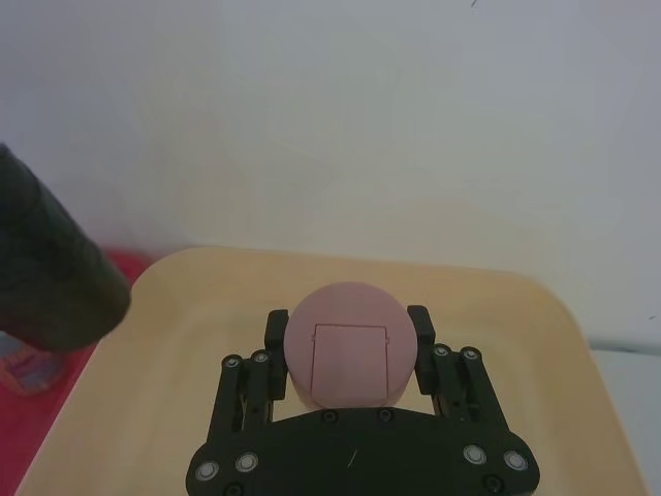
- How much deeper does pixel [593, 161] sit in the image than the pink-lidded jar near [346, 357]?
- About 12.2 cm
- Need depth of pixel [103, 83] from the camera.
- About 26.9 cm
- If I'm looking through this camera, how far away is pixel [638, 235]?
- About 31.3 cm
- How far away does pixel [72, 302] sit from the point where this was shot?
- About 15.6 cm
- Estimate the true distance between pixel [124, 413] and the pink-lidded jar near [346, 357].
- About 24.6 cm
